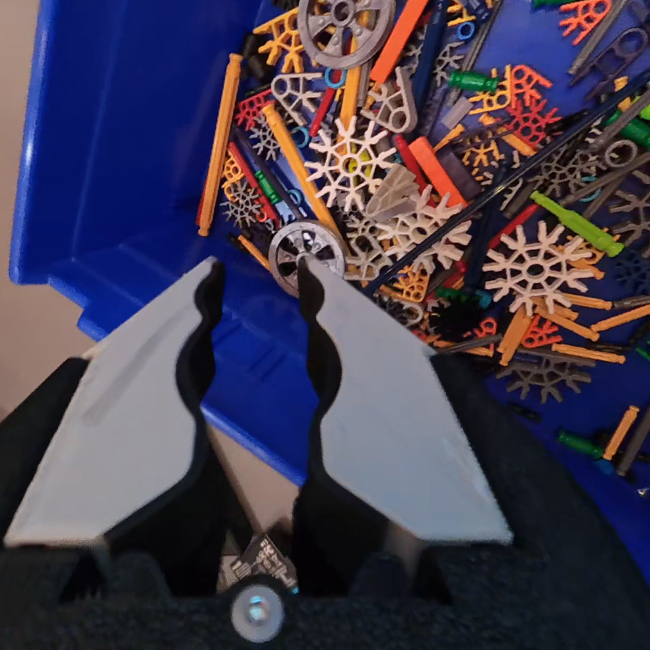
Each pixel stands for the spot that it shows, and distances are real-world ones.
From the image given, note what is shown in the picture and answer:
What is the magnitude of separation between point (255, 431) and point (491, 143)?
142mm

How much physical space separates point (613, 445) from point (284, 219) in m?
0.174

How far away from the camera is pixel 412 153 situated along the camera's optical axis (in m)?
0.190

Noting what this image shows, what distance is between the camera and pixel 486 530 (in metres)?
0.068

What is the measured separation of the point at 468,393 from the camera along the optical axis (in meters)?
0.090

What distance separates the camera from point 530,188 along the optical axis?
0.189m

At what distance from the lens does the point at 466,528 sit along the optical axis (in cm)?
6.7

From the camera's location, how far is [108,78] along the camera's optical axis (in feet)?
0.492

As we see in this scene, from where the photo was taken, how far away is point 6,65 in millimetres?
248

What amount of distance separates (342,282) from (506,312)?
0.119 m

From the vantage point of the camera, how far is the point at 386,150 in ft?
0.656

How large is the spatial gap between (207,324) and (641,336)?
0.583ft

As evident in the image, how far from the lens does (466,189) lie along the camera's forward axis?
0.192 meters

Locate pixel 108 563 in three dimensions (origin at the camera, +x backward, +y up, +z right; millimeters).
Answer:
(-59, -32, -29)

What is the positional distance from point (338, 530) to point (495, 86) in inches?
6.68

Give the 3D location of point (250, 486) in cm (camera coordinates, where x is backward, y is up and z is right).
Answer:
(-30.4, -10.5, -5.1)

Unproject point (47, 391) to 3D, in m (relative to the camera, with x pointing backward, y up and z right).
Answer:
(-0.080, -0.012, -0.051)
